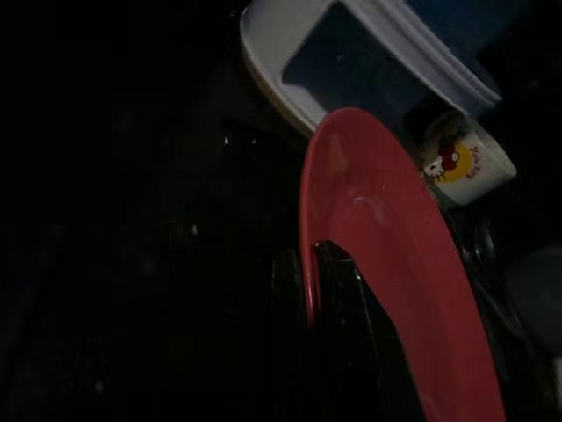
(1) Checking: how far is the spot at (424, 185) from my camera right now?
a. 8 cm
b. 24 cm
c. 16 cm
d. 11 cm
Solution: b.
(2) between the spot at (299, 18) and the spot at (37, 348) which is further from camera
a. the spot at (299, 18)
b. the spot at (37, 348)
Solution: a.
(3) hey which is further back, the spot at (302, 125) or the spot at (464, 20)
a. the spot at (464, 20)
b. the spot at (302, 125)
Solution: a.
